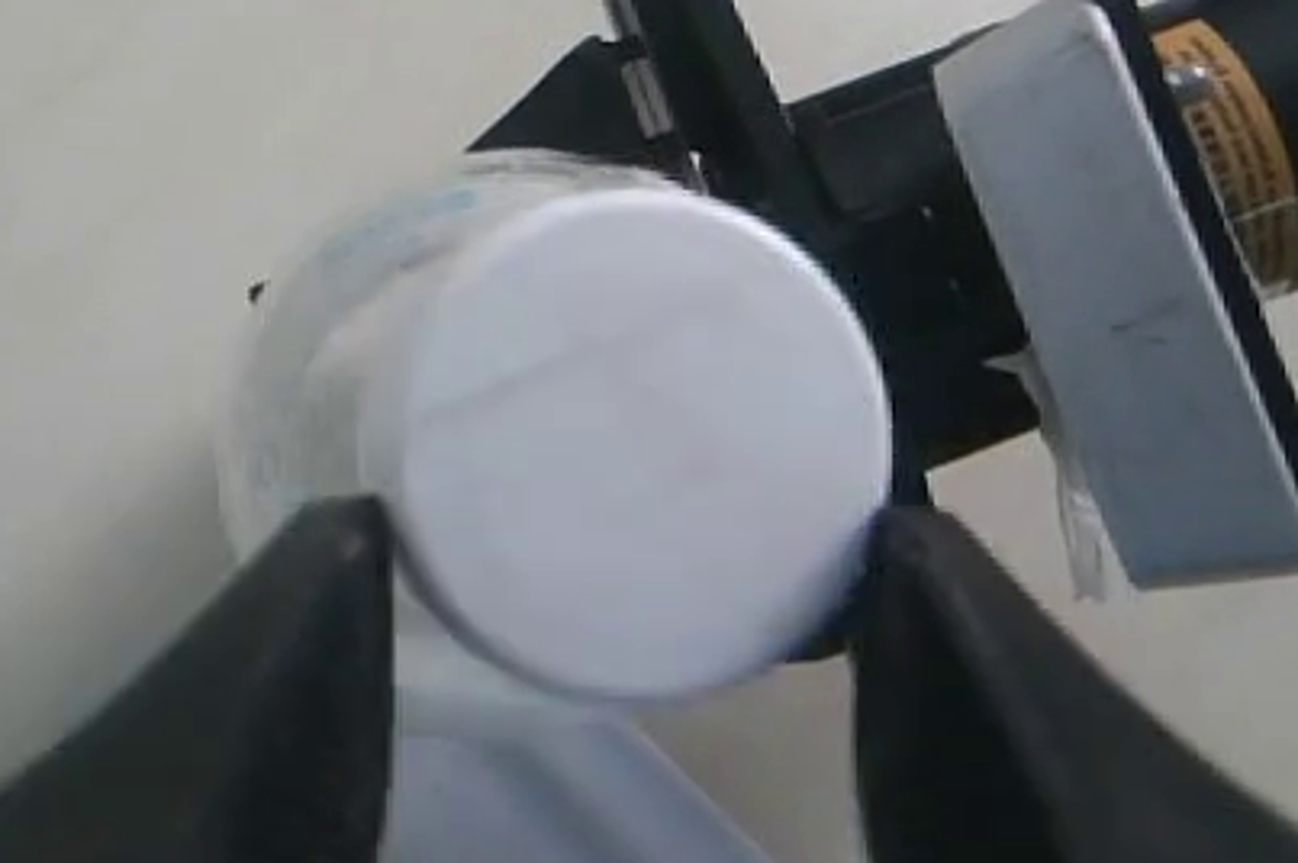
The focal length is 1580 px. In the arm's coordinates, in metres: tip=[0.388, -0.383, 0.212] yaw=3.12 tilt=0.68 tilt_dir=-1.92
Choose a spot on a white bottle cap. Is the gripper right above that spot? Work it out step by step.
White bottle cap: pixel (626, 426)
Spot straight below the gripper: (647, 625)
Offset right in the picture ≈ -0.004 m
Offset up in the picture ≈ 0.013 m
Picture right, in the arm's axes = (cos(yaw), sin(yaw)) = (cos(3.12), sin(3.12)) = (-1.000, 0.022)
Picture up, in the arm's axes = (-sin(yaw), cos(yaw)) = (-0.022, -1.000)
Move = offset right · picture right + offset up · picture up = -0.004 · (-1.000, 0.022) + 0.013 · (-0.022, -1.000) = (0.004, -0.013) m
New position = tip + move = (0.388, -0.383) + (0.004, -0.013) = (0.392, -0.396) m
Distance to move = √(0.004² + (-0.013)²) = 0.014 m
Lined up (within 0.02 m)? 0.014 < 0.02, so yes
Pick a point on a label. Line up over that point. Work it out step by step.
Label: pixel (1235, 130)
Spot straight below the gripper: (647, 625)
Offset right in the picture ≈ 0.112 m
Offset up in the picture ≈ 0.074 m
Picture right, in the arm's axes = (cos(yaw), sin(yaw)) = (cos(3.12), sin(3.12)) = (-1.000, 0.022)
Picture up, in the arm's axes = (-sin(yaw), cos(yaw)) = (-0.022, -1.000)
Move = offset right · picture right + offset up · picture up = 0.112 · (-1.000, 0.022) + 0.074 · (-0.022, -1.000) = (-0.114, -0.072) m
New position = tip + move = (0.388, -0.383) + (-0.114, -0.072) = (0.274, -0.455) m
Distance to move = √((-0.114)² + (-0.072)²) = 0.135 m
Already lined up (within 0.02 m)? 0.135 ≥ 0.02, so no
